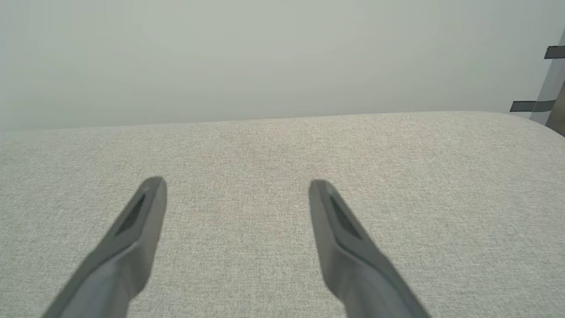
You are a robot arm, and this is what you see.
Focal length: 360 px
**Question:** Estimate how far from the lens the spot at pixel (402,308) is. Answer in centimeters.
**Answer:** 7.2 cm.

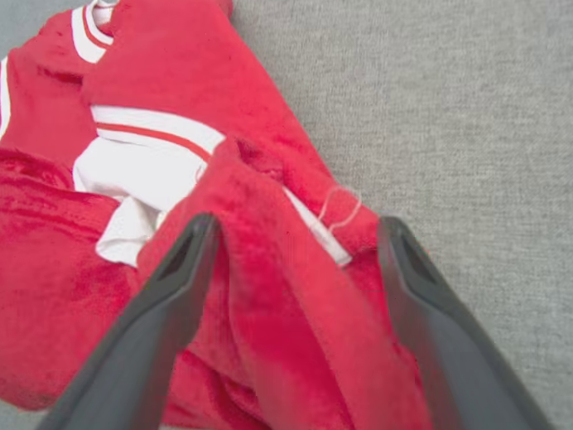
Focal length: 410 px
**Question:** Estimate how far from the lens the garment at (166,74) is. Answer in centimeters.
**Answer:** 17.4 cm.

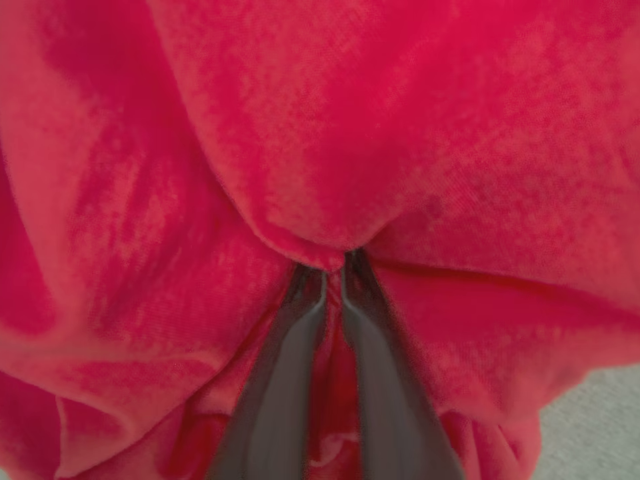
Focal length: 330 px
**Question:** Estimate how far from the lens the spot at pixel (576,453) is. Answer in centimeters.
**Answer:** 9.8 cm.

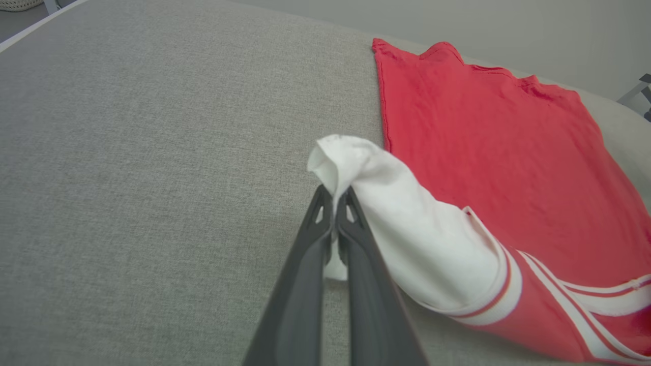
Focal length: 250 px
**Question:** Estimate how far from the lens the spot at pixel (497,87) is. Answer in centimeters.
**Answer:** 33.2 cm.

